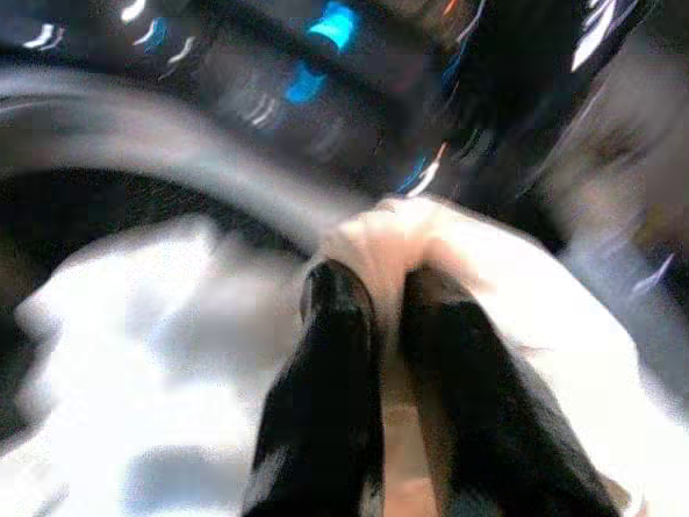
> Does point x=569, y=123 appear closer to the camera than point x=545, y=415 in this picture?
no
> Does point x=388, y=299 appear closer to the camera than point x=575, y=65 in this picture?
yes
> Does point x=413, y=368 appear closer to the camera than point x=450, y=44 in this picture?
yes
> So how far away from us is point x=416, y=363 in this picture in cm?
7.5
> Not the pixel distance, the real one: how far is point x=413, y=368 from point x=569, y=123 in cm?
43.1
